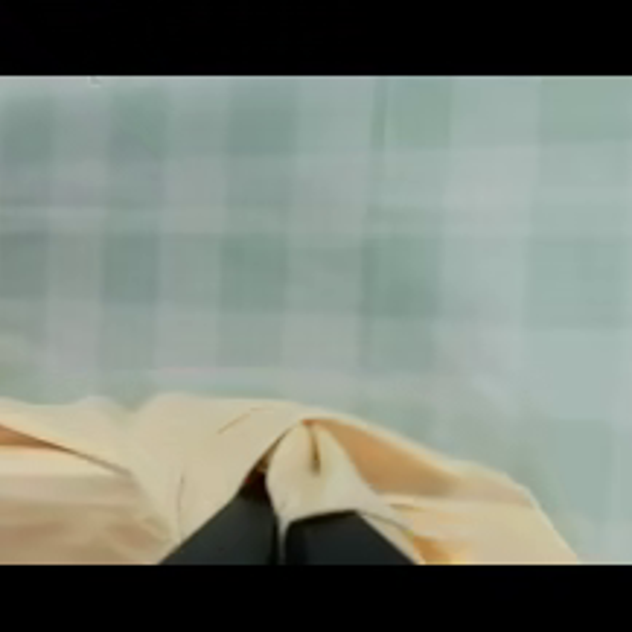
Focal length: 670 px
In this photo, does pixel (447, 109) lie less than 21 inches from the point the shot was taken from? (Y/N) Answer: Y
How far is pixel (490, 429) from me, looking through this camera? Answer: 12.6 inches
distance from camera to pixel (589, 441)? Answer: 12.0 inches
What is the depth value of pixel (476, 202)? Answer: 12.8 inches
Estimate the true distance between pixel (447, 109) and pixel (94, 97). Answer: 8.1 inches
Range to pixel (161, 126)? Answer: 15.0 inches
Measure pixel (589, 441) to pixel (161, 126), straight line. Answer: 10.9 inches
